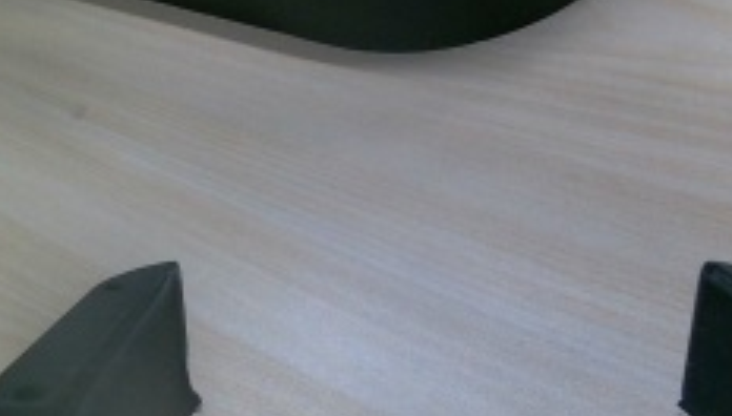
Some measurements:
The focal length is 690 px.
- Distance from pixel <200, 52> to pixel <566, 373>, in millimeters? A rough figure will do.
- about 159 mm
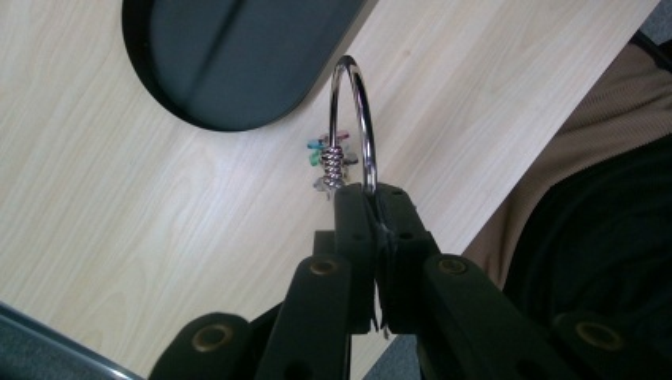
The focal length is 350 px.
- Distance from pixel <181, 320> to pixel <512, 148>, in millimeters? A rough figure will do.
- about 356 mm
